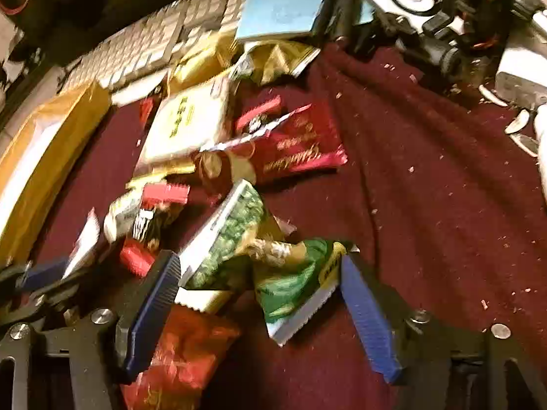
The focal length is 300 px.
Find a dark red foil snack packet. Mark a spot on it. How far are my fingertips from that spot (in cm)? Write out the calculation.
Where the fingertips would meet: pixel (259, 259), depth ≈ 12.9 cm
Dark red foil snack packet: pixel (303, 141), depth ≈ 16.1 cm
Ahead = object depth - fingertip depth = 16.1 - 12.9 = 3.2 cm
Right of the fingertips ≈ 2.3 cm
Down from the fingertips ≈ -5.5 cm
Straight-line distance = sqrt(ahead^2 + right^2 + down^2) = sqrt(3.2^2 + 2.3^2 + (-5.5)^2) = 6.8 cm
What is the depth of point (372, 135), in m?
0.16
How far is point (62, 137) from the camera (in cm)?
28.4
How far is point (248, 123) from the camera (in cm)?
19.5
